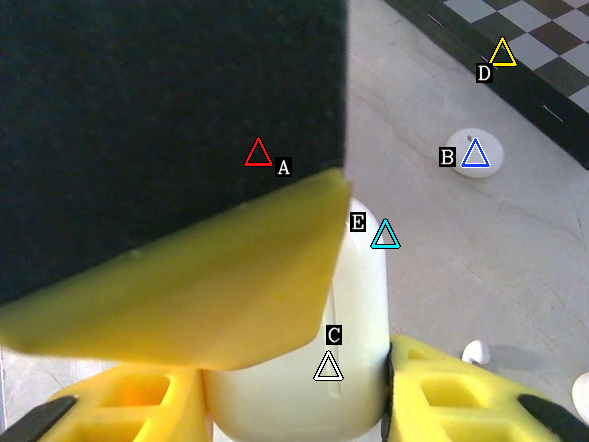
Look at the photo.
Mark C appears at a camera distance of 74mm.
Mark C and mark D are 389mm apart.
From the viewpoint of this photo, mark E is 293mm away.
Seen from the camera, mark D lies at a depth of 347mm.
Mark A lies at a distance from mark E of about 265mm.
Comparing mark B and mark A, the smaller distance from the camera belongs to mark A.
